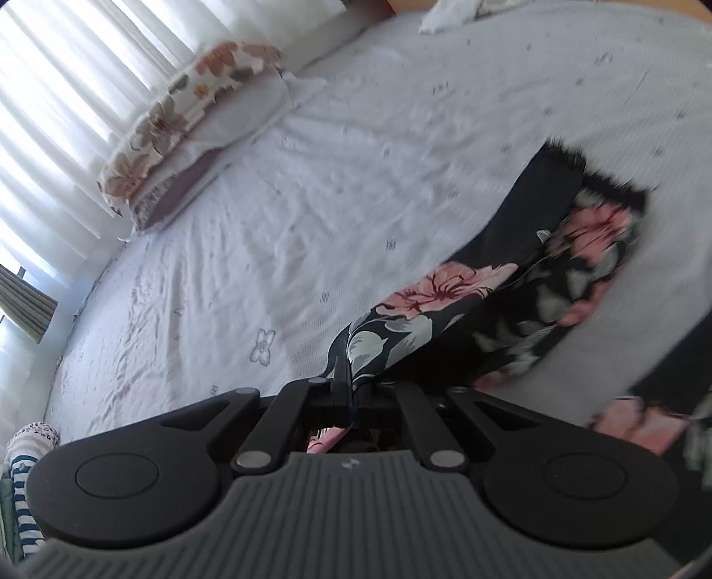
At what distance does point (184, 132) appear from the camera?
0.82 metres

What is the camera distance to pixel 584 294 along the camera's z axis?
0.16 meters

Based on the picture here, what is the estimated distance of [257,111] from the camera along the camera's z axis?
879 mm

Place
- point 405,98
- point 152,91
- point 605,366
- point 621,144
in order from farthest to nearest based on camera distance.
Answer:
point 152,91 → point 405,98 → point 621,144 → point 605,366

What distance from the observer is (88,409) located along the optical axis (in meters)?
0.57

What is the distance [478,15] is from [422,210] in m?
0.68

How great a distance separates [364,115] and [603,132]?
42.0cm

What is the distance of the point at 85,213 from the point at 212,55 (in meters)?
0.96

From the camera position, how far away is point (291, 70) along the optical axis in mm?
1233

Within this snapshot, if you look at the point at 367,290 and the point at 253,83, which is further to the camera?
the point at 253,83

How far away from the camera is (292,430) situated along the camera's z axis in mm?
69

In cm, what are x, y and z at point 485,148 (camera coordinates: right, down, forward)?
(14.5, -14.8, 32.4)

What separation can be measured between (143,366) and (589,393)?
60.4cm

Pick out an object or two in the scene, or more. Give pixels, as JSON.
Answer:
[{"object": "pants", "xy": [503, 307]}]

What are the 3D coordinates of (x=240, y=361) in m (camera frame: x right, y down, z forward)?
(-0.122, 0.086, 0.343)

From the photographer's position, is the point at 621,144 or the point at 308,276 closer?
the point at 621,144

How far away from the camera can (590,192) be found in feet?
0.64

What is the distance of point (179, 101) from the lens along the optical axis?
76.9cm
